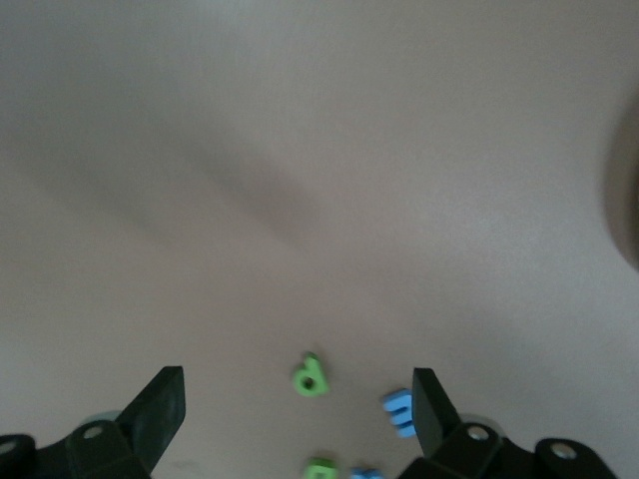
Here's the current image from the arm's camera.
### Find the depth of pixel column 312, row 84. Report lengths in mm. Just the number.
260

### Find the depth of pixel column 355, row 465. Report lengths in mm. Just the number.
333

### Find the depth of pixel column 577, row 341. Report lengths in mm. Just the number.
298

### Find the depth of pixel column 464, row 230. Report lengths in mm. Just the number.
280

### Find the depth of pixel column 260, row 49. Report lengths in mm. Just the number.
256

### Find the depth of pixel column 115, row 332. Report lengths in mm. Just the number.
310

